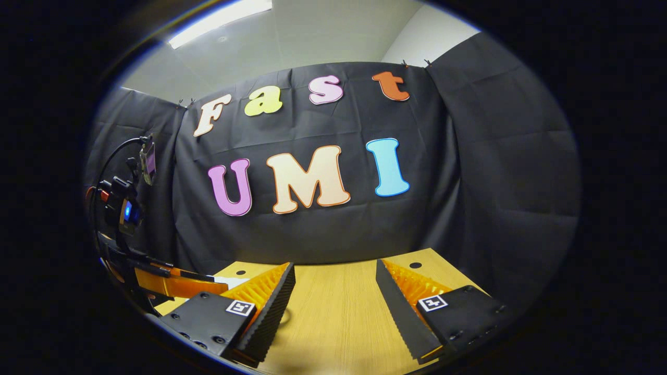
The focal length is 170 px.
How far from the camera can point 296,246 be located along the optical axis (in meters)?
0.79

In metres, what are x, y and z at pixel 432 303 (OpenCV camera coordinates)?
(0.055, 0.070, 0.061)

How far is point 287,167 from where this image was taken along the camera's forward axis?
2.557ft

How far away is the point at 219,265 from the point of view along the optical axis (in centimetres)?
80.3

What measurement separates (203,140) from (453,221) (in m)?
1.62

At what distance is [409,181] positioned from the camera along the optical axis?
76.5cm

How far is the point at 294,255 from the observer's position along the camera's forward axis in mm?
801

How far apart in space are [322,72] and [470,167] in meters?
1.14

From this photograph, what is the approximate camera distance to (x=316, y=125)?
804mm

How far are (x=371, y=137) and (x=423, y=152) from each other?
293 millimetres

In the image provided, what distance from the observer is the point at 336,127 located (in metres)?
0.80

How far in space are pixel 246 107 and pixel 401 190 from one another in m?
1.06

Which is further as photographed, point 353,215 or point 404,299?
point 353,215

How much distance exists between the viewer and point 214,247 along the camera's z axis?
795 mm

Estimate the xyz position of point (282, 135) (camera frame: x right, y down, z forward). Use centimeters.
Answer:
(-27.6, -34.2, 79.7)

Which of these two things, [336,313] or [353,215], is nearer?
[336,313]
